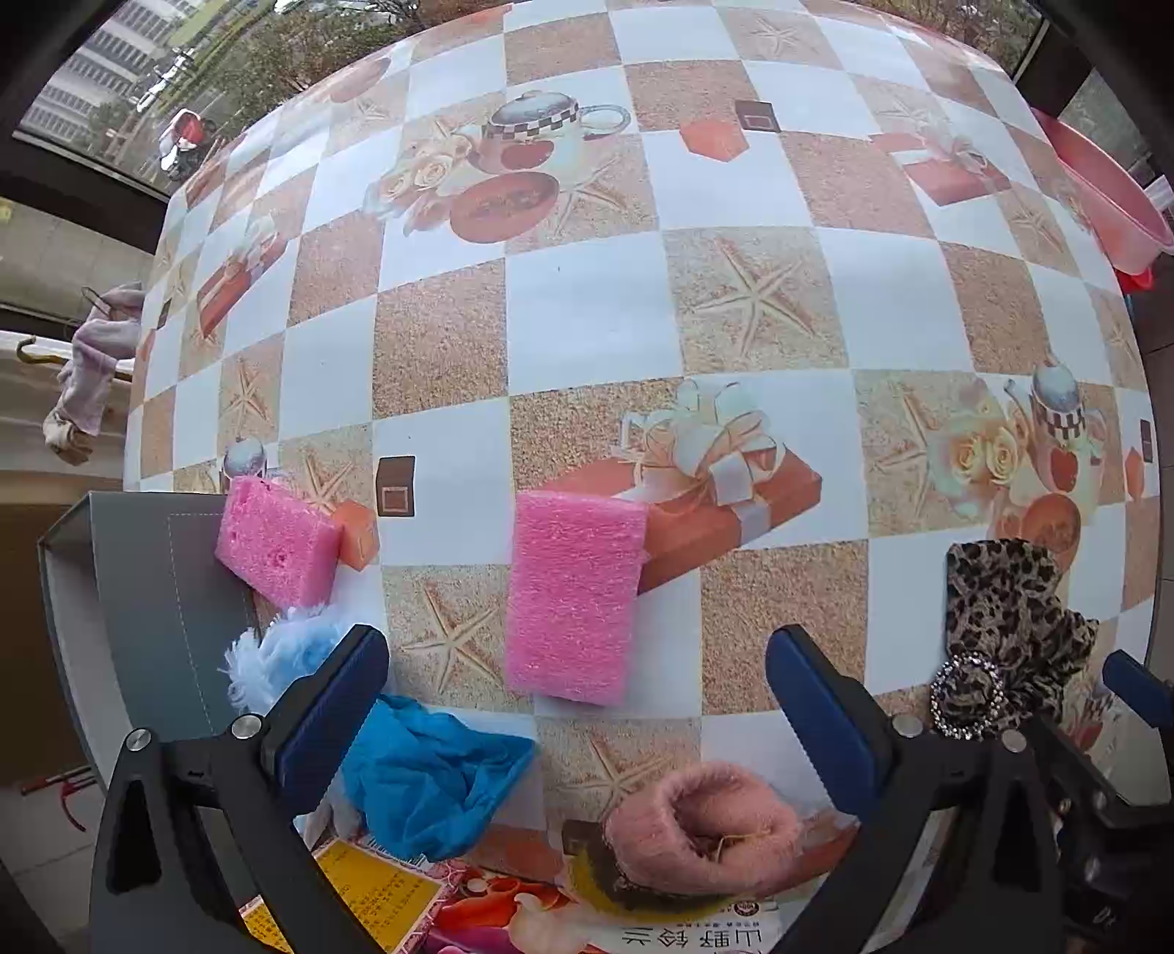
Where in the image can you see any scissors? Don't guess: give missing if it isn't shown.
missing
Locate a pink knitted hat with one point. Don't guess: give missing if it isn't shown.
(701, 826)
At which pixel can you see an upright pink sponge, and how far away, in inches? Don't guess: give missing if it isn't shown.
(577, 595), 5.6 in
Find a blue cloth. Give the pixel, then the depth in inches. Don't guess: give missing if it isn't shown.
(430, 778), 5.2 in
table visible? (yes/no)
Yes.
